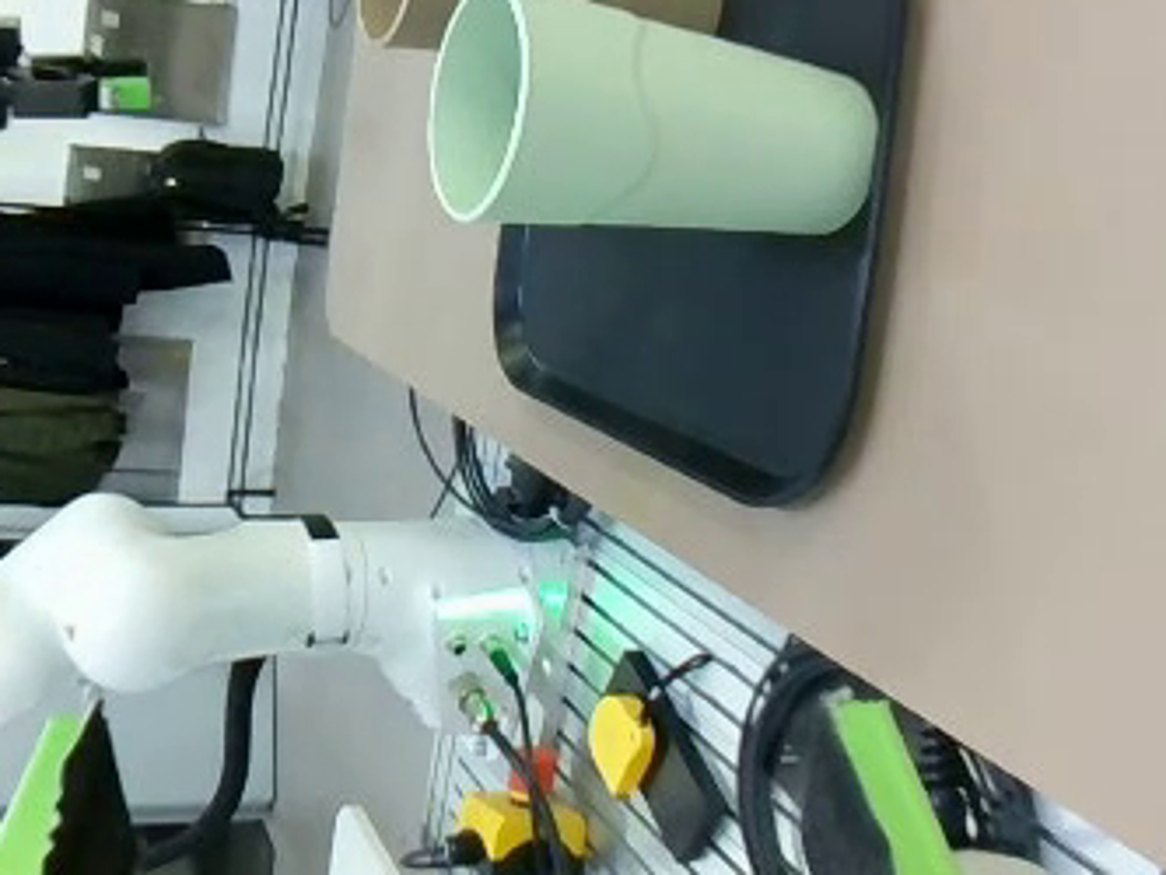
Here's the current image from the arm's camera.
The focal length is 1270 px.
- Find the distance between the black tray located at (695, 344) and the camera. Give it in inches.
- 23.4 in.
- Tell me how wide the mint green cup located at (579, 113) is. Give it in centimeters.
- roughly 7.3 cm
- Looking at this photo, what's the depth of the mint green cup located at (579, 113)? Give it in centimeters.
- It's about 41.0 cm away.
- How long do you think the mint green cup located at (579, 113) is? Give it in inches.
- That's around 6.8 in.
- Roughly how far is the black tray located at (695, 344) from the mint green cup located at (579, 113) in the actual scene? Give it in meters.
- Just about 0.210 m.
